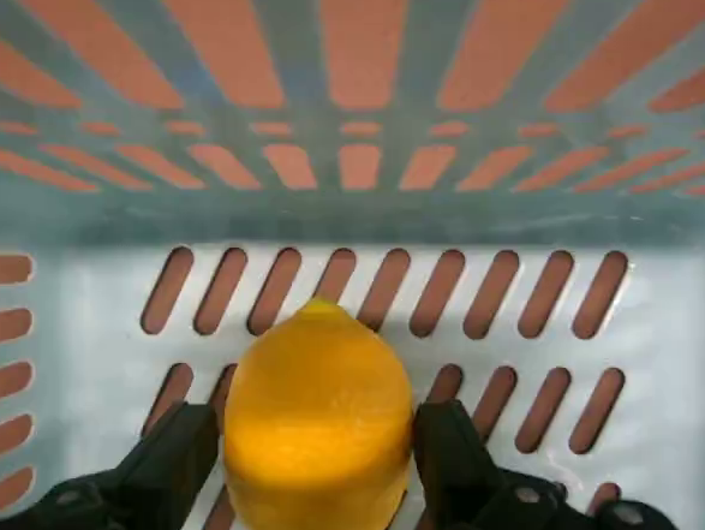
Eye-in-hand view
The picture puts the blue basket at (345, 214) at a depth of 0.185 meters.
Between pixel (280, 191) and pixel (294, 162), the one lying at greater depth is pixel (280, 191).
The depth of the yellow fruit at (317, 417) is 0.122 meters.
